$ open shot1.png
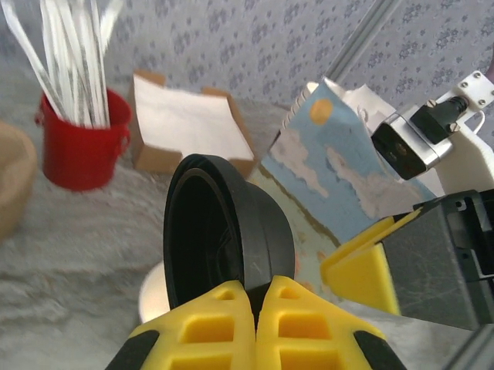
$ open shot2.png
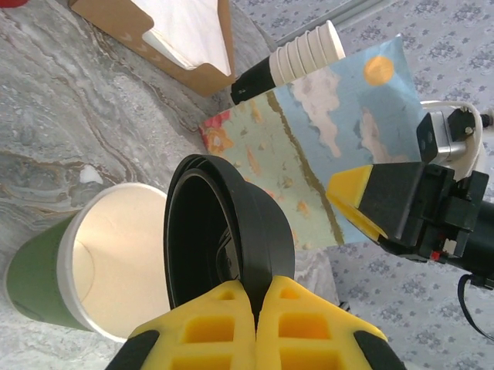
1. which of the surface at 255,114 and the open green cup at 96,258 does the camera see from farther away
surface at 255,114
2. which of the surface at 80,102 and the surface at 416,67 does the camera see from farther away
surface at 416,67
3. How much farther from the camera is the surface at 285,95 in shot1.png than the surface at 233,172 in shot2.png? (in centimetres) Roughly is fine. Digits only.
81
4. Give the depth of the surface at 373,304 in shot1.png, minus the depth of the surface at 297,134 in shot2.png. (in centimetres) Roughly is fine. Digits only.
-18
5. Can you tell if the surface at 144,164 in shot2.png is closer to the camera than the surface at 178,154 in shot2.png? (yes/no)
yes
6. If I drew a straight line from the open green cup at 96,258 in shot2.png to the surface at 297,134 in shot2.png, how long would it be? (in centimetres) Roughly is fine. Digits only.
23
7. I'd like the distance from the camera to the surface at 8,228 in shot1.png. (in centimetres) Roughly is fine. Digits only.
30
